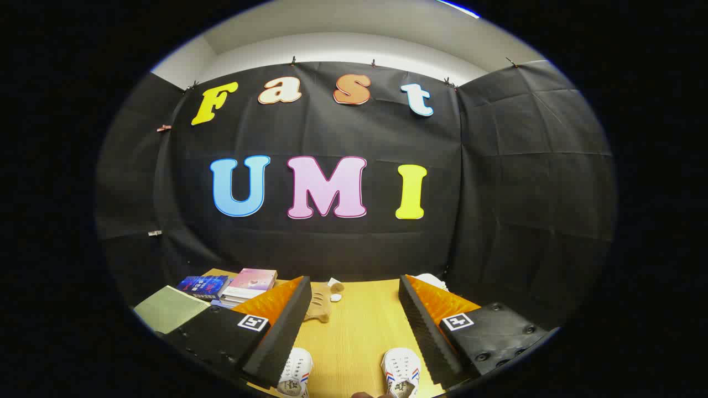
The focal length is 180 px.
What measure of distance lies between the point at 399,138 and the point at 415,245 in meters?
0.635

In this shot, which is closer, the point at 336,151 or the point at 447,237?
the point at 336,151

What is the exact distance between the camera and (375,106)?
810 mm

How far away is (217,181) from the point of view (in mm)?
700

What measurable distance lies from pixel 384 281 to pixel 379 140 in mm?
765

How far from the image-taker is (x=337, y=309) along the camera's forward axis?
1.770 feet

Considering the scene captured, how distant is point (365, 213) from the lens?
0.837 metres

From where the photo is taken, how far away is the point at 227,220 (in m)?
0.729

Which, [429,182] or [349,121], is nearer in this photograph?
[349,121]

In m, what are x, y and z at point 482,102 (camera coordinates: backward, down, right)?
(-0.727, -0.726, 0.759)

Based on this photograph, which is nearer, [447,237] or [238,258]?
[238,258]

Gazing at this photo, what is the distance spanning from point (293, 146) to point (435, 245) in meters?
0.928

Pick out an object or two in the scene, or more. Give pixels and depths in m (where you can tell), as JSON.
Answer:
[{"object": "counter", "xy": [354, 331], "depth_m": 0.414}, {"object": "green folder", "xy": [168, 309]}]

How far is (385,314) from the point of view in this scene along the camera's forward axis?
50.1 centimetres

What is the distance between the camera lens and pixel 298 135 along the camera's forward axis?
29.85 inches

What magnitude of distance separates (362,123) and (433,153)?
0.412m

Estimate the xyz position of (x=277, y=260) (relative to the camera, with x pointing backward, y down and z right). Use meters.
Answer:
(-0.785, 0.303, -0.390)

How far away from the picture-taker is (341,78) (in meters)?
0.770
